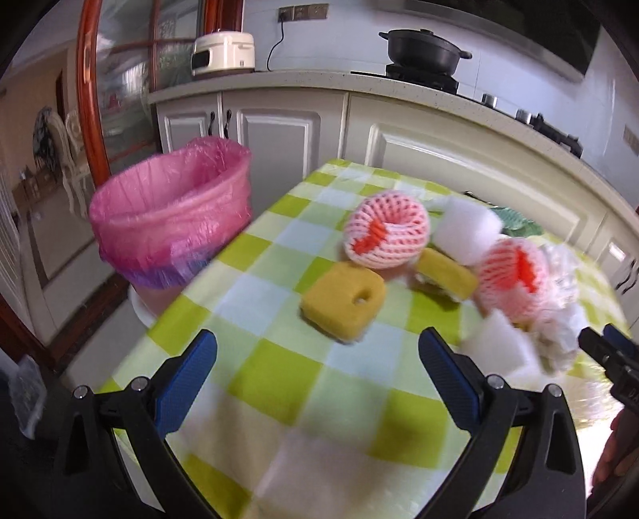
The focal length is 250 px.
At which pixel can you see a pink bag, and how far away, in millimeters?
(172,216), 206 millimeters

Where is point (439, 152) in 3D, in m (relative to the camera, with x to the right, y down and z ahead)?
(0.262, -0.240, 0.453)

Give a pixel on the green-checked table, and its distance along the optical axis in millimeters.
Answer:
[280, 383], 165 millimeters

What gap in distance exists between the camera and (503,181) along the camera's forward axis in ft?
1.359

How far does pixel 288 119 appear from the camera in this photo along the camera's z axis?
0.544 m

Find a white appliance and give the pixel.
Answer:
(224, 50)

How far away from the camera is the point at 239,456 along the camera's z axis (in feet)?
0.394

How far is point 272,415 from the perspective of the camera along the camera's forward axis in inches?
5.76

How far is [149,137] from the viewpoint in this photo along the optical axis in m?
0.838

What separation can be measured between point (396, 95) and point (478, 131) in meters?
0.186

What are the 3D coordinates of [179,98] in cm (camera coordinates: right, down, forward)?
(-47.3, -55.8, 59.5)

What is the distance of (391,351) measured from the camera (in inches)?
7.48

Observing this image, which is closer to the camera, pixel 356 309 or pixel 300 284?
pixel 356 309

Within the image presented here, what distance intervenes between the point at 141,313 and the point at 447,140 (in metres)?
0.692

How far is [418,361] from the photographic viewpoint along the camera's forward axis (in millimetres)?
183

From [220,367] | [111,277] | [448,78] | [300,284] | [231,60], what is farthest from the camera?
[111,277]

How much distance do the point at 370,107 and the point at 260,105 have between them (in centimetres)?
29.0

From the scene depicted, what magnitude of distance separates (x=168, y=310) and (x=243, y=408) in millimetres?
123

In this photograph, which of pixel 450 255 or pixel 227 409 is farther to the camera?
pixel 450 255

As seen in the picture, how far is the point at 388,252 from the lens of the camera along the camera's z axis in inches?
8.21
